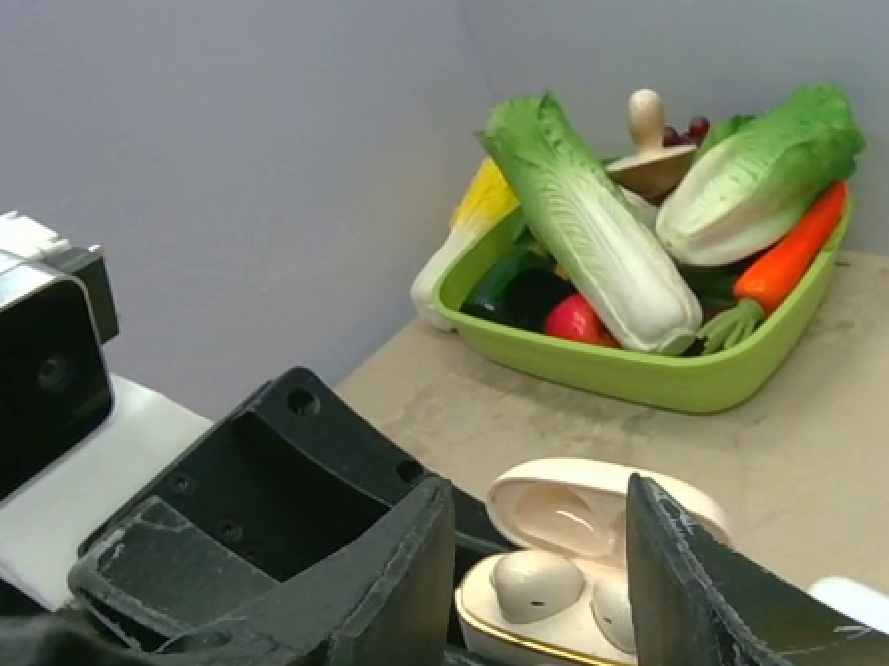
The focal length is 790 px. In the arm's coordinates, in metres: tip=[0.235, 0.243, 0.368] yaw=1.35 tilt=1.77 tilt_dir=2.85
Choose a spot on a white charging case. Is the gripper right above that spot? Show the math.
White charging case: pixel (561, 505)
Going straight down, the gripper lands at: (567, 559)
Offset right in the picture ≈ 0.000 m
Offset up in the picture ≈ 0.010 m
Picture right, in the arm's axes = (cos(yaw), sin(yaw)) = (cos(1.35), sin(1.35)) = (0.219, 0.976)
Picture up, in the arm's axes = (-sin(yaw), cos(yaw)) = (-0.976, 0.219)
Move = offset right × picture right + offset up × picture up = 0.000 × (0.219, 0.976) + 0.010 × (-0.976, 0.219) = (-0.010, 0.002) m
Goal = tip + move = (0.235, 0.243) + (-0.010, 0.002) = (0.225, 0.245) m
Distance to move = √((-0.010)² + 0.002²) = 0.010 m
Lined up (within 0.02 m)? 0.010 < 0.02, so yes
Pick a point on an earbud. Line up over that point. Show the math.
Earbud: pixel (539, 585)
Going straight down, the gripper lands at: (567, 559)
Offset right in the picture ≈ -0.006 m
Offset up in the picture ≈ -0.006 m
Picture right, in the arm's axes = (cos(yaw), sin(yaw)) = (cos(1.35), sin(1.35)) = (0.219, 0.976)
Picture up, in the arm's axes = (-sin(yaw), cos(yaw)) = (-0.976, 0.219)
Move = offset right × picture right + offset up × picture up = -0.006 × (0.219, 0.976) + (-0.006) × (-0.976, 0.219) = (0.005, -0.007) m
Goal = tip + move = (0.235, 0.243) + (0.005, -0.007) = (0.240, 0.236) m
Distance to move = √(0.005² + (-0.007)²) = 0.009 m
Lined up already (within 0.02 m)? 0.009 < 0.02, so yes
